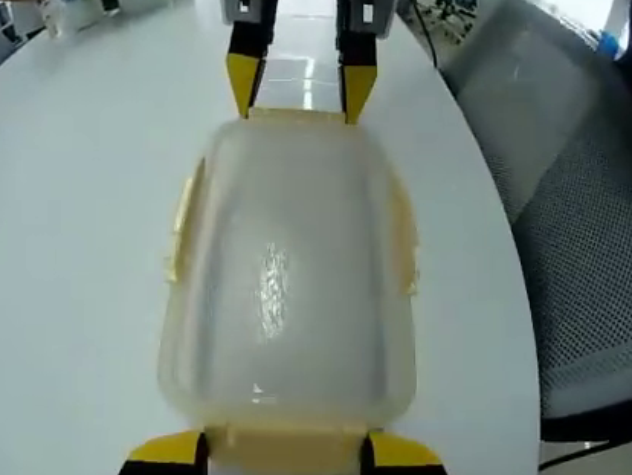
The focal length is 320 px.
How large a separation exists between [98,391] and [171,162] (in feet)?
0.630

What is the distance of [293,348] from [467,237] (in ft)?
0.529

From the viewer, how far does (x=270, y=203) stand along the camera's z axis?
7.80 inches

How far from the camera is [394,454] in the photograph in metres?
0.082

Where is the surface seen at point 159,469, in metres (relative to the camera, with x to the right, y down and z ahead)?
(-0.044, 0.065, 0.066)

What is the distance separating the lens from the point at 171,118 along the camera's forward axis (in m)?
0.293

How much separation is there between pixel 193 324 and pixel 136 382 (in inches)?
2.29

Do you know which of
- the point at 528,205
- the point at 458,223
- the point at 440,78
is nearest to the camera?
the point at 458,223

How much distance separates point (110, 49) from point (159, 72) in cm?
23.3

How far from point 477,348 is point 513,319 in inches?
1.66

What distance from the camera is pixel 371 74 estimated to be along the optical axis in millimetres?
180

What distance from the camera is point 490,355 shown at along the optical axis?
0.180 m

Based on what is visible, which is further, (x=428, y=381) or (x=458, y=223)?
(x=458, y=223)

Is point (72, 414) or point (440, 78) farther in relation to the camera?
point (440, 78)

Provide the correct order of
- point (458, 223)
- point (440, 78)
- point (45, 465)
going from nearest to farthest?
point (45, 465), point (458, 223), point (440, 78)

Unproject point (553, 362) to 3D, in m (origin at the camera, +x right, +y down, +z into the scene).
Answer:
(0.184, 0.085, 0.183)

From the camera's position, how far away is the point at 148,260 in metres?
0.202

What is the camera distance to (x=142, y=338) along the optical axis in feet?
0.564

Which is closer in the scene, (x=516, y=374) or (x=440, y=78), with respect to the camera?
(x=516, y=374)

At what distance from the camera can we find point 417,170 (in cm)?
26.6

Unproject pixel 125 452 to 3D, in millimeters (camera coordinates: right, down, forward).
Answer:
(-109, 121, 132)

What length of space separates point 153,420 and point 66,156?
11.52 inches

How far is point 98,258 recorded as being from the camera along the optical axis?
20.1cm
